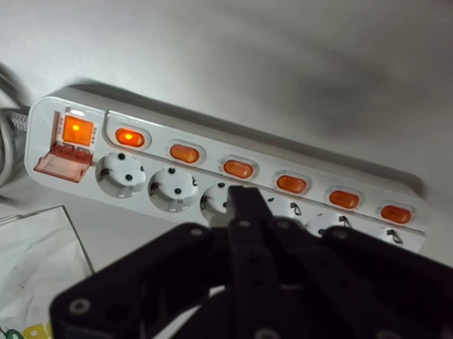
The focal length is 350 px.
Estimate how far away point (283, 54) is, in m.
0.26
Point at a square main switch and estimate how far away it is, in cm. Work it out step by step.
Pixel: (77, 130)
Endpoints: (63, 128), (92, 134)
Span in the image = √((92 - 63)² + (134 - 128)²) = 30 px
Real span ≈ 2.2 cm
Distance = focal length · real span / span in the image = 350 · 2.2 / 30 = 25.7 cm
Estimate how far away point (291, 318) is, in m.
0.08
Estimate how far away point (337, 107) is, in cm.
27.4
